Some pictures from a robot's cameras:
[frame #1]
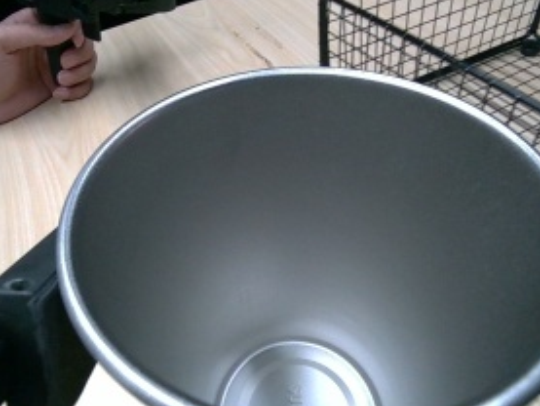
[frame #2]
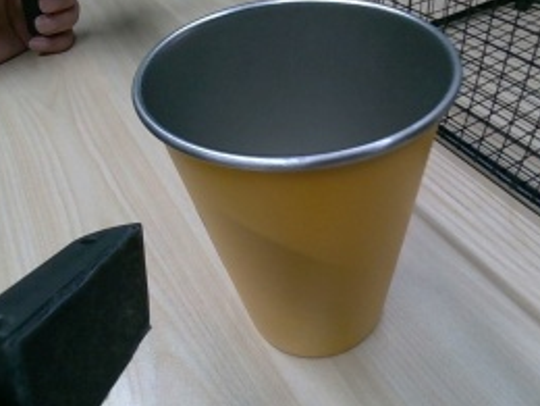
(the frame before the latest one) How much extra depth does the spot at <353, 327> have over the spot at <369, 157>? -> 2.3 cm.
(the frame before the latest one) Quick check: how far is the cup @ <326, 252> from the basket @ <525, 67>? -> 32.0 cm.
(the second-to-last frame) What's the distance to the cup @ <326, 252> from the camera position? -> 11.9 cm.
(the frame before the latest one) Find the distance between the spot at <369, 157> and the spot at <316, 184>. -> 1.5 cm.
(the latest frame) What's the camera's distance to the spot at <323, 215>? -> 10.8 cm.
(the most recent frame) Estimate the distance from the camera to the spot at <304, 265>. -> 12.5 cm.
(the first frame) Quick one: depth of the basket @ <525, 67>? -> 34.5 cm.
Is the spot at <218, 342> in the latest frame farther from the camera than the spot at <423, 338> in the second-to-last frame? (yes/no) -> Yes.
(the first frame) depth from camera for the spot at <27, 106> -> 37.7 cm.
